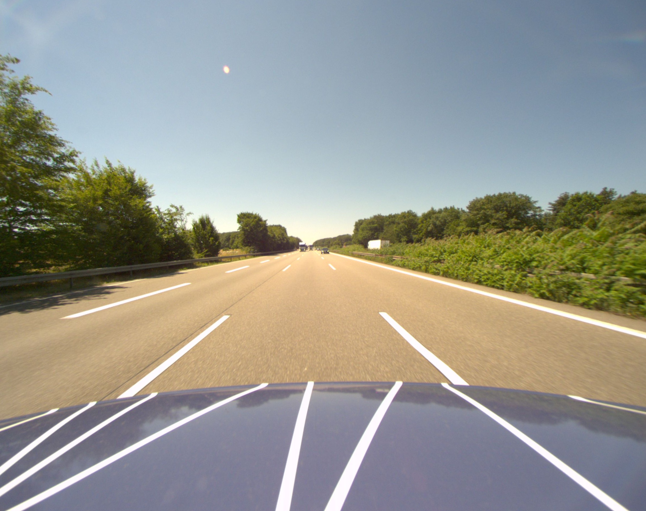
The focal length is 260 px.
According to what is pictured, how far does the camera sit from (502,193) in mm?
81166

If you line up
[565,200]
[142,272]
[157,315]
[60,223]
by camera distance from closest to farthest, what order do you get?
[157,315] < [60,223] < [142,272] < [565,200]

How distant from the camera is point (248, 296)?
30.1 feet

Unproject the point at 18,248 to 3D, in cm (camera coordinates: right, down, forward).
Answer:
(-1247, -27, 1002)

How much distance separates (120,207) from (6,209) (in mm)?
7208

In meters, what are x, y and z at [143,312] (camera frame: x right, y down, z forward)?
(-4.99, 1.58, 6.99)

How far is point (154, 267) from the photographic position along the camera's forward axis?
17653 mm

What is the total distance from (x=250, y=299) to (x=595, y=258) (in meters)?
9.89

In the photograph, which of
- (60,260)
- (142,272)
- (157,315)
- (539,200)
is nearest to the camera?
(157,315)

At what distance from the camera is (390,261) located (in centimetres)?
2204

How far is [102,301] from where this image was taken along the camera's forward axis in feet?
28.4

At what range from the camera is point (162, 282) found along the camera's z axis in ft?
44.5

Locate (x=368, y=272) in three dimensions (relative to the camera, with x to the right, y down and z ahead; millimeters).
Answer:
(2701, 1032, 16332)

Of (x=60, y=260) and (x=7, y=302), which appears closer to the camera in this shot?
(x=7, y=302)

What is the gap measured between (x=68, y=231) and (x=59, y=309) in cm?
764

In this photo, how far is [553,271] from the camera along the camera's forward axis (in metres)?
7.76

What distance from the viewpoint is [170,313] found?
680 centimetres

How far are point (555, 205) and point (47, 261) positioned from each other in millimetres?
103019

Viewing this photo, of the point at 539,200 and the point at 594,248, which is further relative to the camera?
the point at 539,200

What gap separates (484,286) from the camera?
9.63m

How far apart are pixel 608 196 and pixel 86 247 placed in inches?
4033

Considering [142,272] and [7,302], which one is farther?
[142,272]

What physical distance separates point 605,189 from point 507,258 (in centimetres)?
8942
